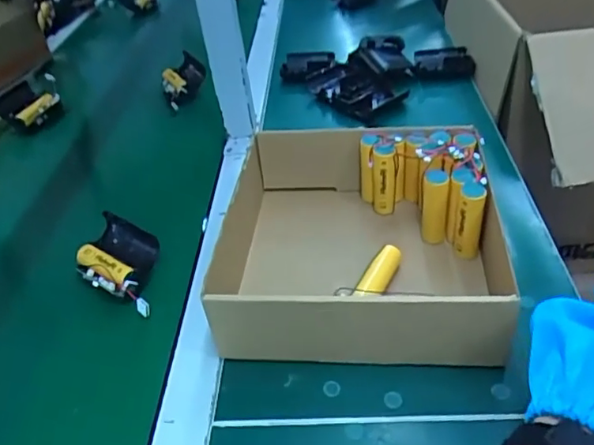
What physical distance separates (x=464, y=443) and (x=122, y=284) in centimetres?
32.0

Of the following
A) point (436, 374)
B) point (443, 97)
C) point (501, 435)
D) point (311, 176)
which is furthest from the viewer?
point (443, 97)

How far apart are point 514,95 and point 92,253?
0.507 meters

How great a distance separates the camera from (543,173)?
730 mm

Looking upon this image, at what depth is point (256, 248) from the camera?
0.540 meters

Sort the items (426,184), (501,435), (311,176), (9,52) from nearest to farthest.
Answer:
(501,435) → (426,184) → (311,176) → (9,52)

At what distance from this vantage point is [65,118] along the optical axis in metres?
0.903

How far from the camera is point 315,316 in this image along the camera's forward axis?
0.401m

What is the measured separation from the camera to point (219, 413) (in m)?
0.412

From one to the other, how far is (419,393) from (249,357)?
0.135 m

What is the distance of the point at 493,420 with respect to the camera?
38.8cm

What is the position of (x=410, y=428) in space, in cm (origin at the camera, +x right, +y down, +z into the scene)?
(8.0, 14.6, 39.0)

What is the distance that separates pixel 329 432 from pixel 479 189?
238 millimetres

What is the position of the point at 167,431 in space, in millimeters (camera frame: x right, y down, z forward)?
(-96, 154, 405)

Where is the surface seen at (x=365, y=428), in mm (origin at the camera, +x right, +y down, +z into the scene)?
(49, 147, 394)

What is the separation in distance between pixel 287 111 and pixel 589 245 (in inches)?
19.79

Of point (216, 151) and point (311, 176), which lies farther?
point (216, 151)

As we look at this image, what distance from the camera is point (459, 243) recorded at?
0.502 metres

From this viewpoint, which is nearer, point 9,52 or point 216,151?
point 216,151

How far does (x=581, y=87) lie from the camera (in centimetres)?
60.4

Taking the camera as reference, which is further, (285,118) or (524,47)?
(285,118)

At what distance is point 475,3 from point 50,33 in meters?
0.886

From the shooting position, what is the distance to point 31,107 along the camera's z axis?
0.833m
